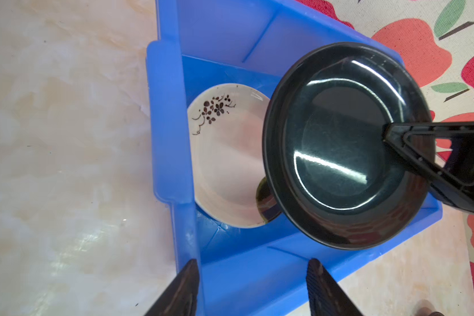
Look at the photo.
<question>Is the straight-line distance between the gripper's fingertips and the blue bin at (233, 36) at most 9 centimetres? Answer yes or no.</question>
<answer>No</answer>
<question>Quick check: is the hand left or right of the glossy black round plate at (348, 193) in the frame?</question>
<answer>Left</answer>
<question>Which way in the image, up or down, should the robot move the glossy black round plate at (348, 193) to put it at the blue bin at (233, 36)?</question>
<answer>Up</answer>
